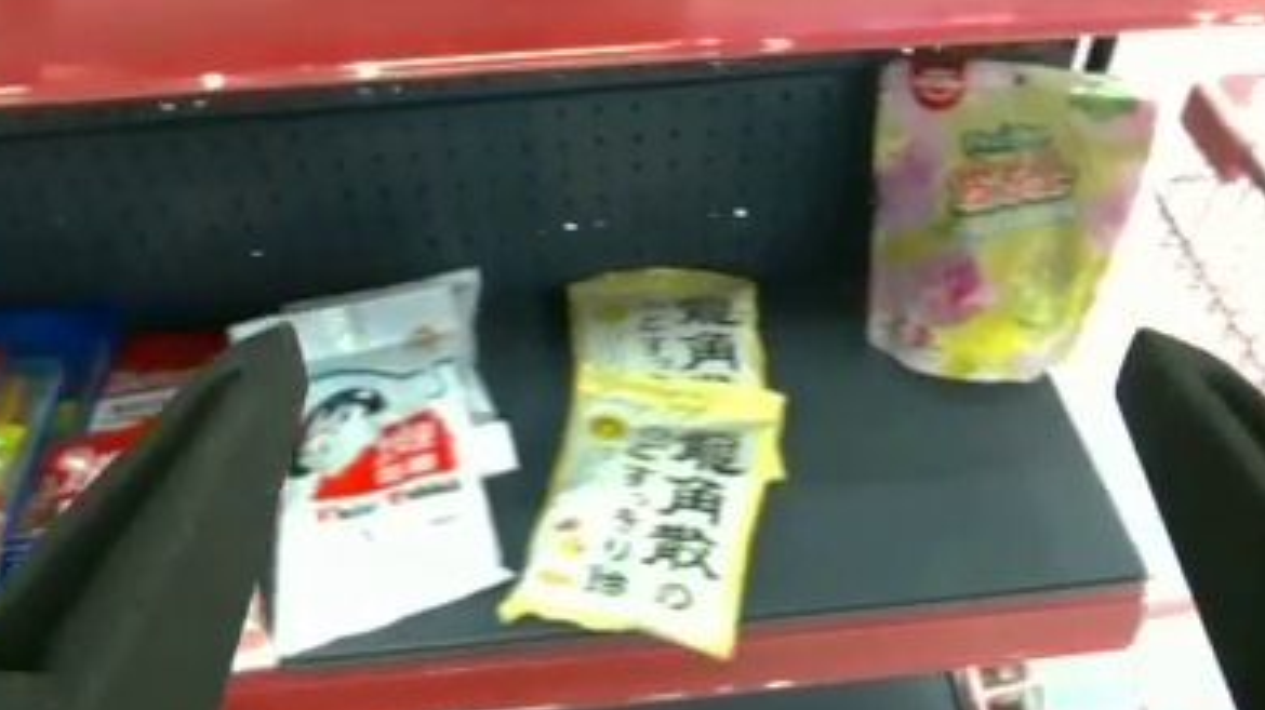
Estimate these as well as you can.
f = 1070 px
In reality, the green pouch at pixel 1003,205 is 16 cm wide.
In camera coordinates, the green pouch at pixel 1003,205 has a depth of 67 cm.
